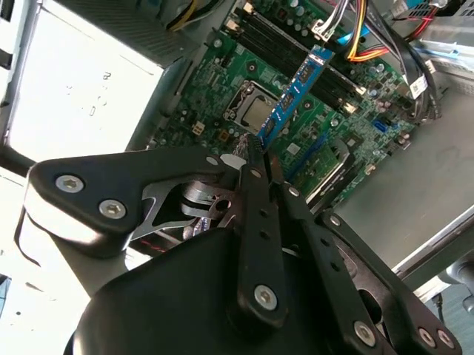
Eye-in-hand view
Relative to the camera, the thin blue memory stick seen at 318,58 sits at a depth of 14 centimeters.
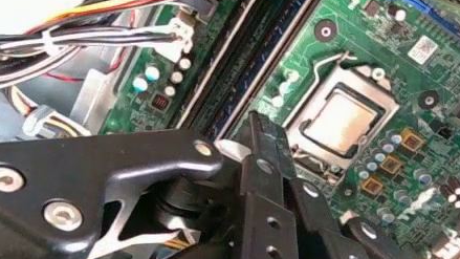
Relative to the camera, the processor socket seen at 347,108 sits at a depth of 24 centimeters.
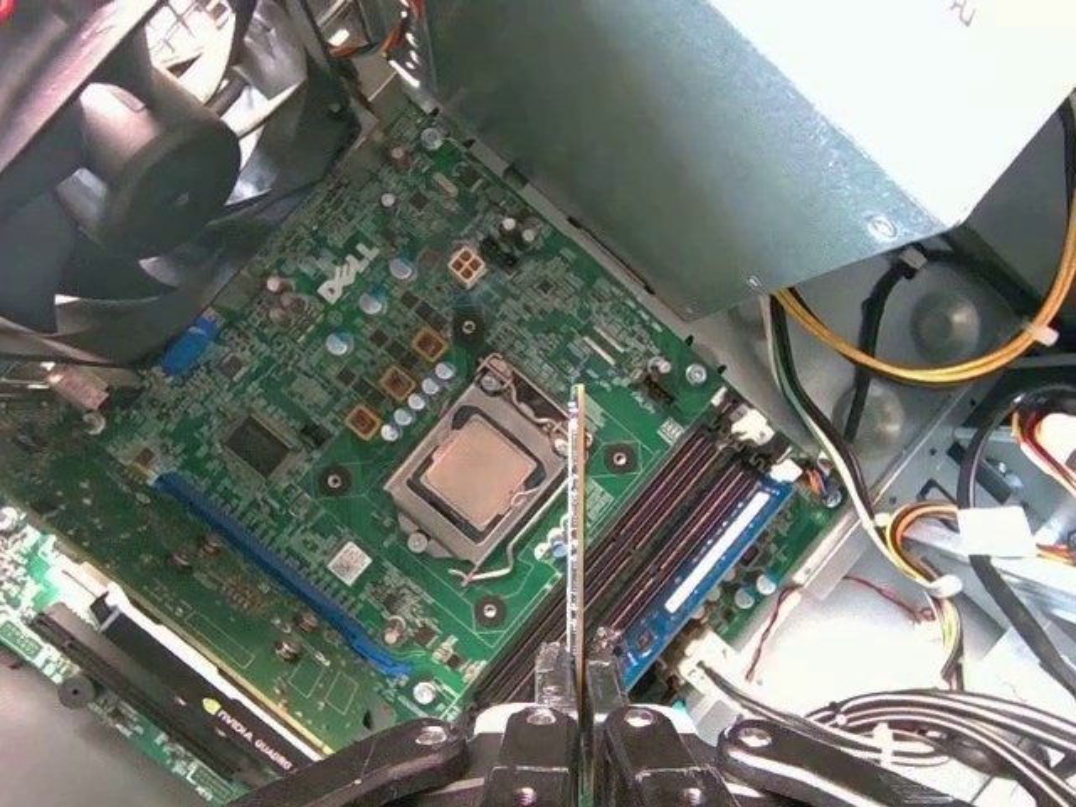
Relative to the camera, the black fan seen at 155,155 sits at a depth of 13 centimeters.
